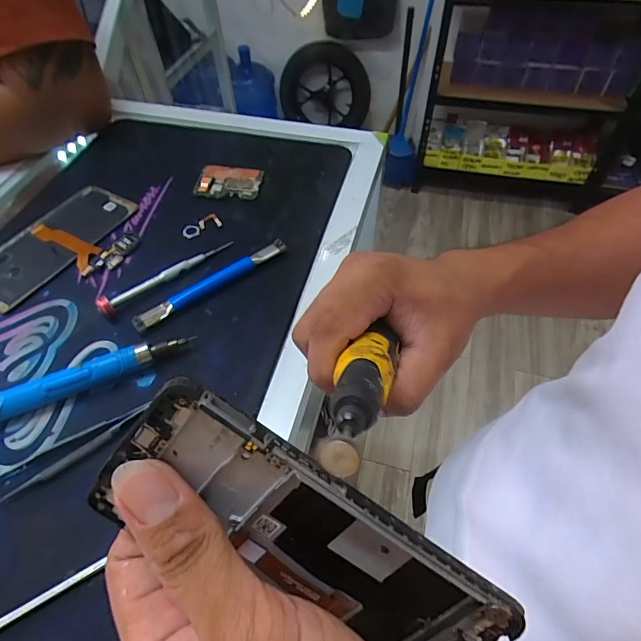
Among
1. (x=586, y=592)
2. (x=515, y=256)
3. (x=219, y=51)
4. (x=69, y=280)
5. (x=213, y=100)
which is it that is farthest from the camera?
(x=213, y=100)

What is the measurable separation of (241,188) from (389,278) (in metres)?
0.26

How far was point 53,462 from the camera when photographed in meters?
0.27

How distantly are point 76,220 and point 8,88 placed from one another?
0.519ft

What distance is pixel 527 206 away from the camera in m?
1.90

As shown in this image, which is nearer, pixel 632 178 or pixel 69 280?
pixel 69 280

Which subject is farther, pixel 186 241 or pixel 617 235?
pixel 186 241

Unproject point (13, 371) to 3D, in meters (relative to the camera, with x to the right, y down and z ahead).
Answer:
(-0.229, 0.038, 0.316)

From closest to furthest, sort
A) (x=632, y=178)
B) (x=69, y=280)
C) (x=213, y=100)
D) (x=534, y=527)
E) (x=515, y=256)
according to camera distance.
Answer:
(x=534, y=527), (x=515, y=256), (x=69, y=280), (x=632, y=178), (x=213, y=100)

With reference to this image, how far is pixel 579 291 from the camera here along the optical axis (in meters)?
0.30

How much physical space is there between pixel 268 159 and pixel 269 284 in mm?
191

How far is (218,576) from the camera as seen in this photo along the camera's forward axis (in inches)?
4.98

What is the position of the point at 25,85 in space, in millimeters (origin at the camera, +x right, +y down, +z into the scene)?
(-305, -244, 439)

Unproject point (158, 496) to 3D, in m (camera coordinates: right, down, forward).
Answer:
(-0.053, 0.057, 0.137)

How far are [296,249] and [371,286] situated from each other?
0.17 metres

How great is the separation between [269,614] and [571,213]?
219.1 centimetres

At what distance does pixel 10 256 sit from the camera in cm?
38.6

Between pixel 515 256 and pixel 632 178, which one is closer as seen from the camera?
pixel 515 256

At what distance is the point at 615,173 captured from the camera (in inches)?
70.83

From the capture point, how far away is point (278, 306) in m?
0.35

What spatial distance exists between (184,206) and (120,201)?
0.07 meters

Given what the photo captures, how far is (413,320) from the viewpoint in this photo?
23.0 cm

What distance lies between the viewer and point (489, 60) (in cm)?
174.9
